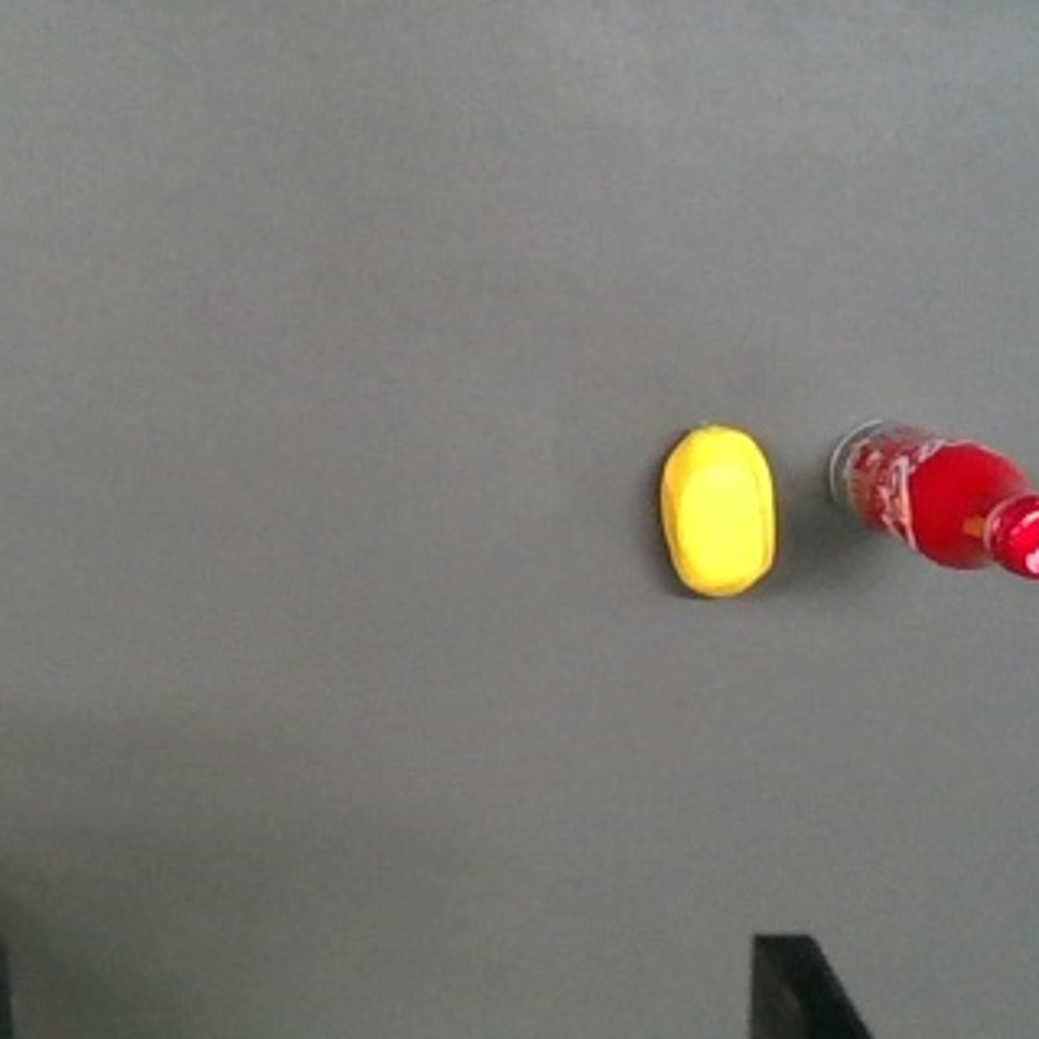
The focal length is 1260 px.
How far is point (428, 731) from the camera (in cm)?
63.8
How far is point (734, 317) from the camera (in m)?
0.60
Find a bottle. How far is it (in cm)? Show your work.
Location: (946, 496)
Edges: (929, 558), (985, 447)
Size in the image = sqrt((985 - 929)^2 + (558 - 447)^2) = 124 px
Physical size ≈ 4.9 cm
Depth = focal length * physical size / size in the image = 1260 * 4.9 / 124 = 49.8 cm
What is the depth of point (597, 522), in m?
0.62
